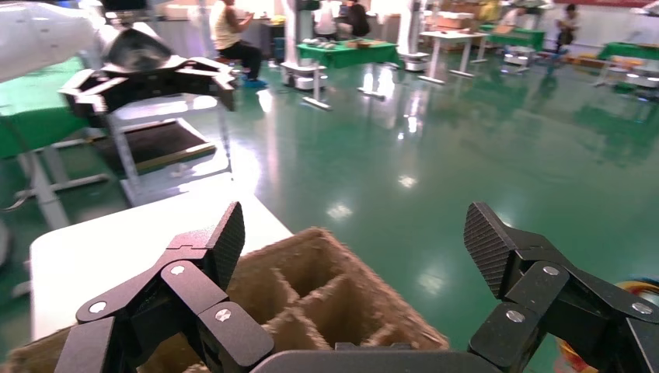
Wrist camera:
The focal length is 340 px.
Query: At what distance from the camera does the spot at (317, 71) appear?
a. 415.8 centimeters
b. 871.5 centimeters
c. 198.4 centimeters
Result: a. 415.8 centimeters
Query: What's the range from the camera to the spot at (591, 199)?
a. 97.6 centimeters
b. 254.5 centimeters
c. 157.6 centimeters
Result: b. 254.5 centimeters
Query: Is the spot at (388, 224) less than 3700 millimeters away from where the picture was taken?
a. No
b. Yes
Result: b. Yes
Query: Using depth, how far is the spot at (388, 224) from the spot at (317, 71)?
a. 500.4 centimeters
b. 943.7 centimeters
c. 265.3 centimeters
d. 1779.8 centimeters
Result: c. 265.3 centimeters
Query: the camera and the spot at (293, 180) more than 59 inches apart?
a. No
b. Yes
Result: b. Yes
